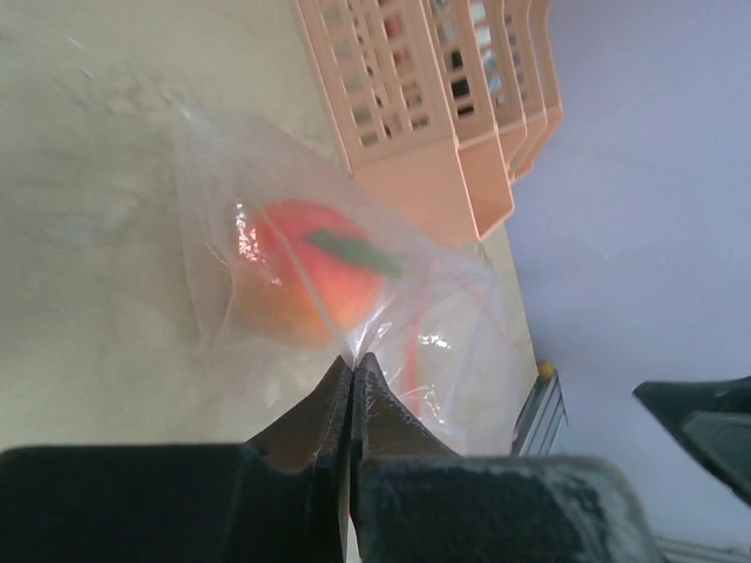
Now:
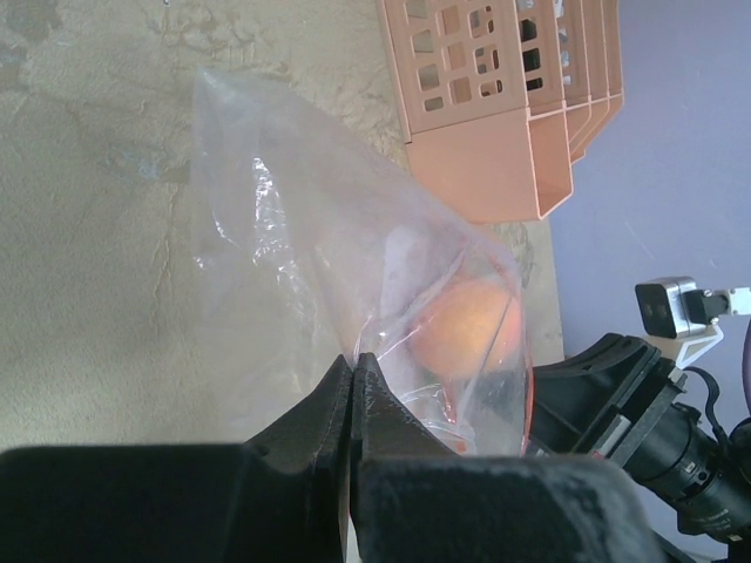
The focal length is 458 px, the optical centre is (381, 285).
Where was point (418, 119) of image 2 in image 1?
[356, 153]
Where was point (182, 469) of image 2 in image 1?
on the gripper
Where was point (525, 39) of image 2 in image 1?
[454, 69]
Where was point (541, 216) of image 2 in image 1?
[481, 235]
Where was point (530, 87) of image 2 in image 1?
[461, 114]
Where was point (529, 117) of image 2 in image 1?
[458, 145]
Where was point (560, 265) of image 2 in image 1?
[523, 273]
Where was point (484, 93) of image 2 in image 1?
[413, 125]
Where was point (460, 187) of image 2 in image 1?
[403, 214]
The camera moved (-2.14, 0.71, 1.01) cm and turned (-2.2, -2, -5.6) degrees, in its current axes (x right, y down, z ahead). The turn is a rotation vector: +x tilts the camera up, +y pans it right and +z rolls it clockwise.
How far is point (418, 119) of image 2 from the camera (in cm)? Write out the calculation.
In image 1: (356, 153)
Lens distortion: small
With the camera's turn undone = (356, 153) rotated by (2.2, 2, 5.6) degrees = (386, 133)
Shift in x = 386 − 418 = -32 px
Pixels from centre = 386 − 381 = 5 px
Depth = (focal length × move right − pixels from centre × move ahead) / shift = (458 × (-2.14) − 5 × 1.01) / (-32) = (-980.12 − 5.05) / (-32) = -985.17 / (-32) = 30.8 cm
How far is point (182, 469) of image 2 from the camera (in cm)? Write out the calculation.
In image 1: it moves with the camera, so can't triangulate
Depth by eye ≈ 3.2 cm
